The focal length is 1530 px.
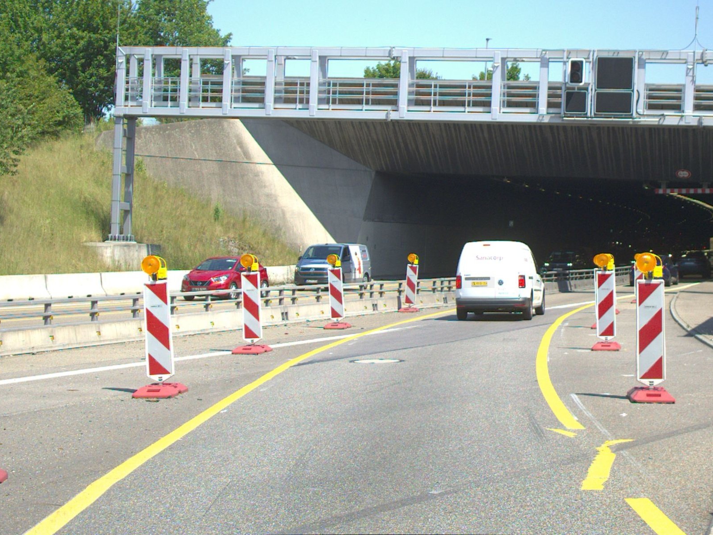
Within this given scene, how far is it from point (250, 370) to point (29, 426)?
668 cm

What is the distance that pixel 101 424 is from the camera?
545 inches

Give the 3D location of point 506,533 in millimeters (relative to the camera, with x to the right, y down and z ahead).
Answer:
(812, 1434, 8285)

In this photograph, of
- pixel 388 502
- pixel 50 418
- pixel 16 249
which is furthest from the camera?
pixel 16 249

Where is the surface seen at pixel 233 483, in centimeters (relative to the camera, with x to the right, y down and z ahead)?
(-81, 142, 1012)

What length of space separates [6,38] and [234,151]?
1446cm

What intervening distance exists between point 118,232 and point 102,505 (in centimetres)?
5422

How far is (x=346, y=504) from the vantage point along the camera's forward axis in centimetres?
925

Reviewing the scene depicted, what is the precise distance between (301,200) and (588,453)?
6761 cm

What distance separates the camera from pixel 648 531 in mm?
8481

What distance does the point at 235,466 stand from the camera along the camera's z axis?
10.8 meters

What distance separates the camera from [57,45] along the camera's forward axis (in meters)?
75.5

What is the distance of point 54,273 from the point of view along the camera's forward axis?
50.6m

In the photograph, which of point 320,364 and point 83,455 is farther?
point 320,364

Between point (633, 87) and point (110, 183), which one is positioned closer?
point (633, 87)

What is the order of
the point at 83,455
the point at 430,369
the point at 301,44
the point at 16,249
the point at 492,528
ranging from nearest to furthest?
the point at 492,528 → the point at 83,455 → the point at 430,369 → the point at 16,249 → the point at 301,44

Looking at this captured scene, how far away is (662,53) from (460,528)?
4974 cm

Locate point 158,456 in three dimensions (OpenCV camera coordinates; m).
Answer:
(-1.47, 1.39, 11.38)

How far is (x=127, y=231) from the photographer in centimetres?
6208

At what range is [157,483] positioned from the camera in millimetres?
10120

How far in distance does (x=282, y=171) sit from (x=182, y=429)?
218 feet

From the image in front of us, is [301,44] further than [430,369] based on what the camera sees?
Yes

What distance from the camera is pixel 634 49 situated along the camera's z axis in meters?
56.8
